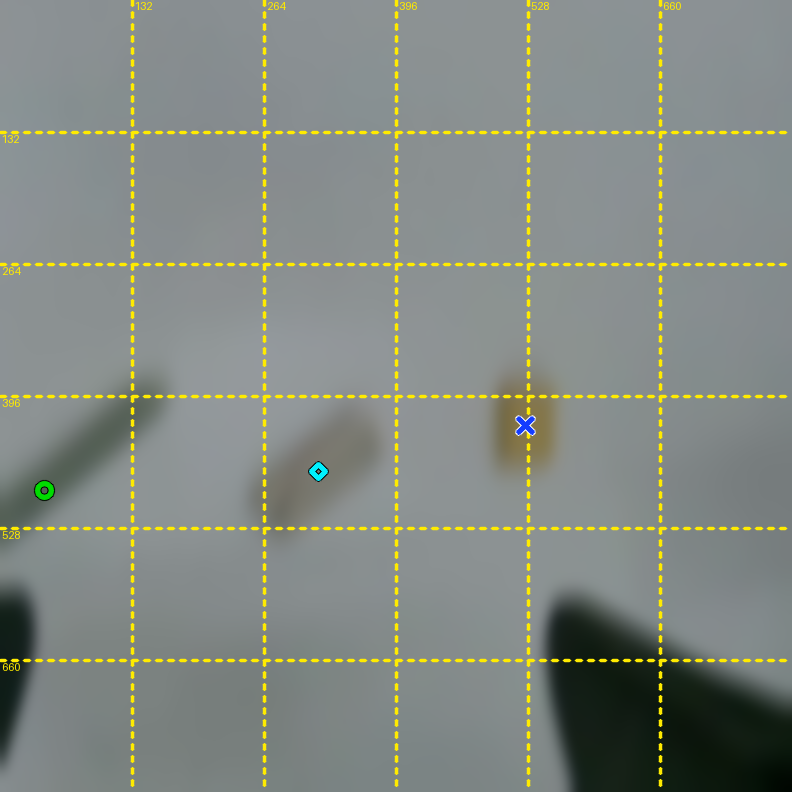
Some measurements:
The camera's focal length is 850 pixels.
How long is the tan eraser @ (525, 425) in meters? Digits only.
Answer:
0.040
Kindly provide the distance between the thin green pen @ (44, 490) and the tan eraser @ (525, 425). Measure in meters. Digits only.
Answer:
0.201
